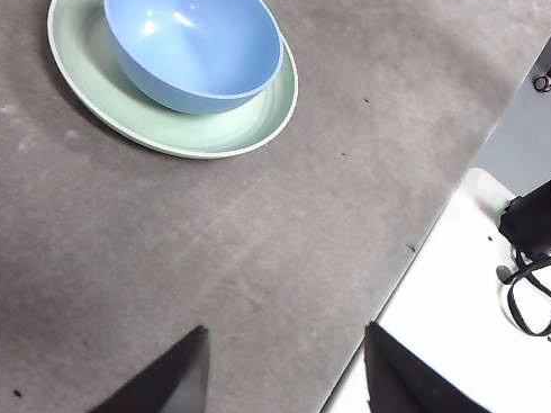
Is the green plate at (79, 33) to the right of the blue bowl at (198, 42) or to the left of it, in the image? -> left
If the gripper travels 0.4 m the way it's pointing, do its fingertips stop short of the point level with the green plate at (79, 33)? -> no
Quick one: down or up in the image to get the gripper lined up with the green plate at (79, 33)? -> up
